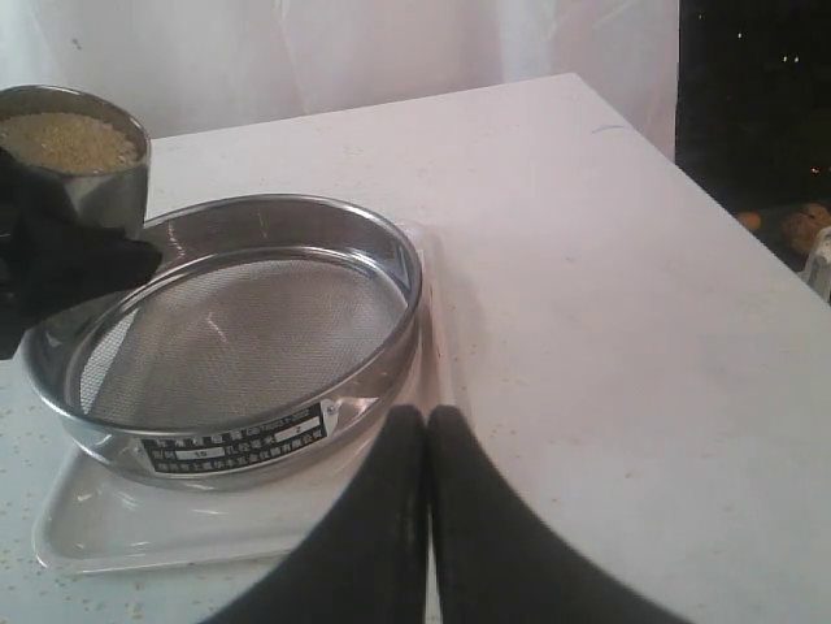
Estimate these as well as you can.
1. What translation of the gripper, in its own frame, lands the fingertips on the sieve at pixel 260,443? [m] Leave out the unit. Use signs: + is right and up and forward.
[-0.069, -0.093, 0.146]
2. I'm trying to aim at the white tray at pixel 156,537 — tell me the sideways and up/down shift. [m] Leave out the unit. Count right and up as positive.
[-0.117, -0.135]
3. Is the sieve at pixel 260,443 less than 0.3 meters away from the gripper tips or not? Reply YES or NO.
YES
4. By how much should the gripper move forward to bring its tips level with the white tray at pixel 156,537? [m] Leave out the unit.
0.136
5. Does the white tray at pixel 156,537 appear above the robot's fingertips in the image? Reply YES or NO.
NO
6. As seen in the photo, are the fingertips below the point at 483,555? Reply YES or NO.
NO
